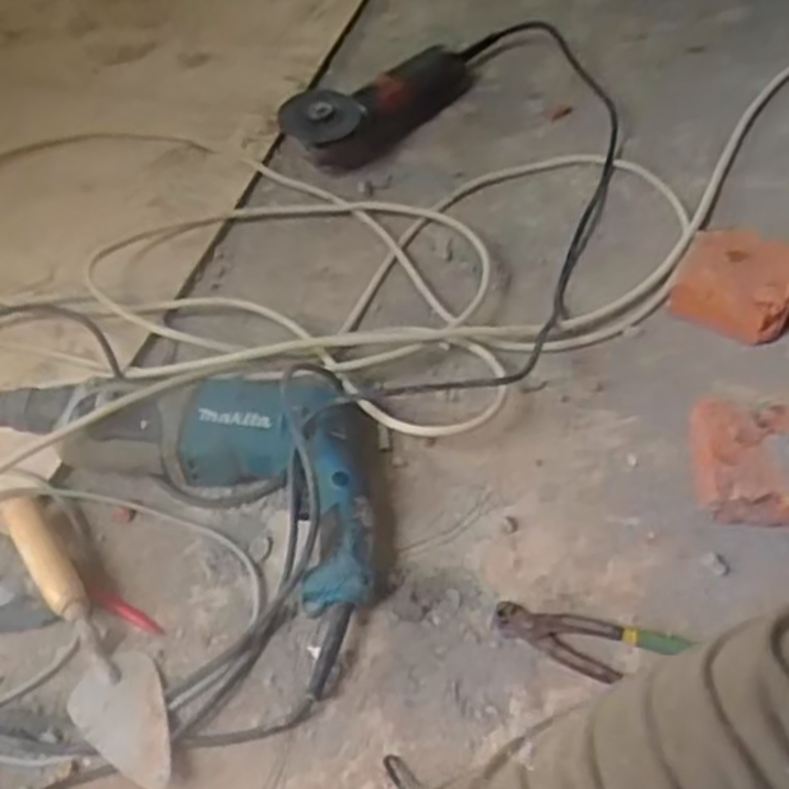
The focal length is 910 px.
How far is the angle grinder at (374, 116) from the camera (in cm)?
109.8
